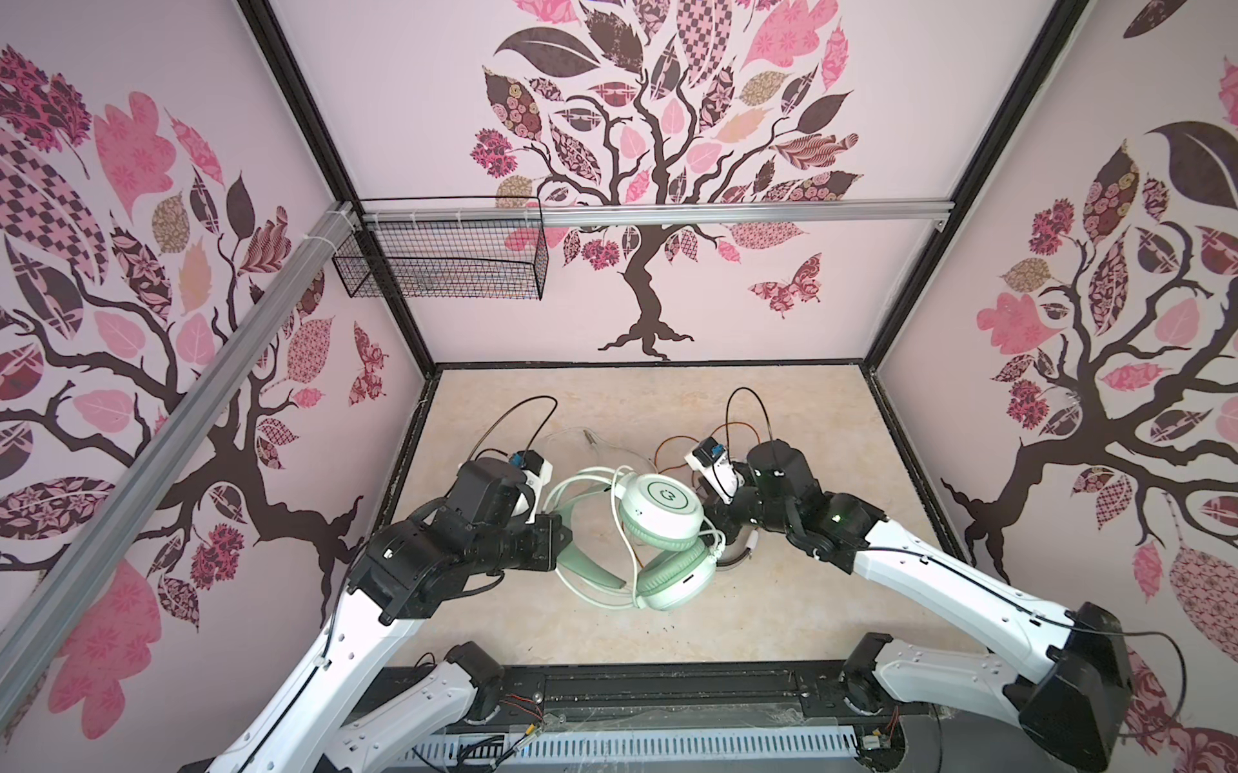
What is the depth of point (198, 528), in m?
0.607
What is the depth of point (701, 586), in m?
0.537
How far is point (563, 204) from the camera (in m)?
0.942
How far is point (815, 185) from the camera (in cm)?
92.8
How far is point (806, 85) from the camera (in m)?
0.787
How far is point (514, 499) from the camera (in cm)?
49.4
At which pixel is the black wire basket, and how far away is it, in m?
(493, 260), 0.807 m
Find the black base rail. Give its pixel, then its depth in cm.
(702, 697), 76.8 cm
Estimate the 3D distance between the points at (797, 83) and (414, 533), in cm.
88.4
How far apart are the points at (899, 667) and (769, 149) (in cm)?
86.6
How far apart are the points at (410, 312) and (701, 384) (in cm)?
73.1
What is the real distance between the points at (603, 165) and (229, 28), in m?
0.564
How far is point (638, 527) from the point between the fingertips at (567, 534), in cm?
18.1
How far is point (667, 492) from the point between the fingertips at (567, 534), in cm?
19.0
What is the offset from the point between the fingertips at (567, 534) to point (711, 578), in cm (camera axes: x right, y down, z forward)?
18.6, 2.0, -11.9
